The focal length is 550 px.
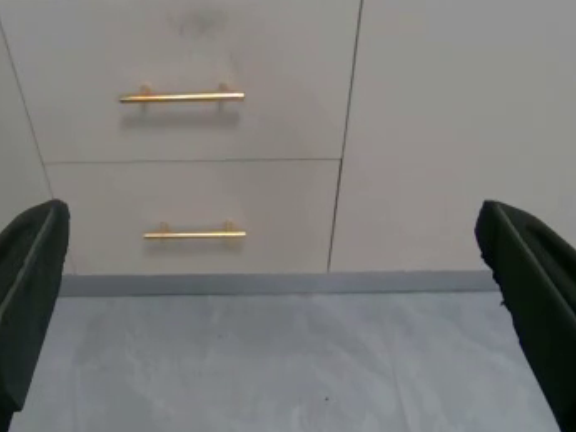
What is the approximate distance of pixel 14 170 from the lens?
2.368 ft

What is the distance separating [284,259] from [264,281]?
99mm

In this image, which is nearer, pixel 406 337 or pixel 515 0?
pixel 515 0

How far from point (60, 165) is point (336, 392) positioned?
0.525 metres

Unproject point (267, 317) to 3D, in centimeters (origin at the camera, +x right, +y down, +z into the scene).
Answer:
(-3.7, 17.4, 92.8)

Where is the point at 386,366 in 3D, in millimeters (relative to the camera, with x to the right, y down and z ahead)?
(152, 238, 877)

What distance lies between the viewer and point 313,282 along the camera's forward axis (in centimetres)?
96.5

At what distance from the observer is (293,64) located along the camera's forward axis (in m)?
0.652

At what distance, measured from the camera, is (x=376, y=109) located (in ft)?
2.321

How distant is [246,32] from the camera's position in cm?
62.1

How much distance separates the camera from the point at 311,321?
0.926 m

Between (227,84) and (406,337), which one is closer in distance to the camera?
(227,84)

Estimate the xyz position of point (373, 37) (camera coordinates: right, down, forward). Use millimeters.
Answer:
(95, -204, 641)

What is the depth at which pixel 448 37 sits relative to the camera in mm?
652

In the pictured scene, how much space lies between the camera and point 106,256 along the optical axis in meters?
0.849

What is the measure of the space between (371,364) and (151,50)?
575mm

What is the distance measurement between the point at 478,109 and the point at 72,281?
0.707 m

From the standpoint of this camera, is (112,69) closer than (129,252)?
Yes

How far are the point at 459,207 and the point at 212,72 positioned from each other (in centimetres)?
42.3

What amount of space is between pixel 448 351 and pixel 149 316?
19.66 inches

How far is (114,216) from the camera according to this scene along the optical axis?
79.0 centimetres
